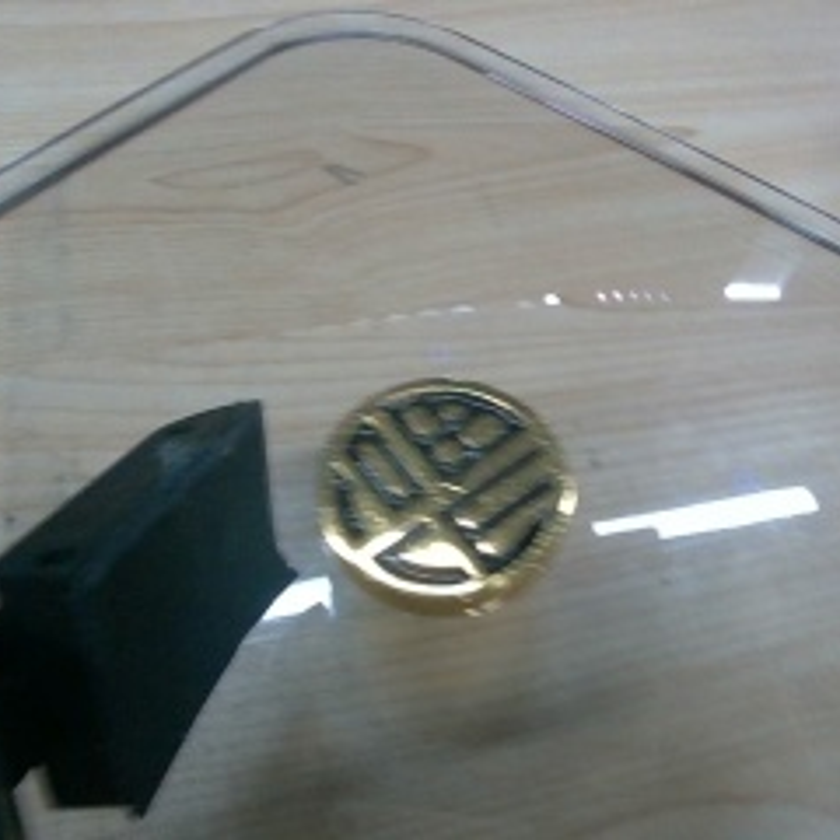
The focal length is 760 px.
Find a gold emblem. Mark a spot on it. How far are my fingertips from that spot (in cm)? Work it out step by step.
Where the fingertips would meet: at (586, 471), depth: about 11.4 cm
Gold emblem: at (449, 491), depth: about 9.9 cm
Forward = object depth - fingertip depth = 9.9 - 11.4 = -1.5 cm
Right of the fingertips: about -1.9 cm
Down from the fingertips: about 0.2 cm
Distance = sqrt(forward^2 + right^2 + down^2) = sqrt((-1.5)^2 + (-1.9)^2 + 0.2^2) = 2.4 cm
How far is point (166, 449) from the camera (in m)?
0.083
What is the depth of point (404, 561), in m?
0.093
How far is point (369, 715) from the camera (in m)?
0.114
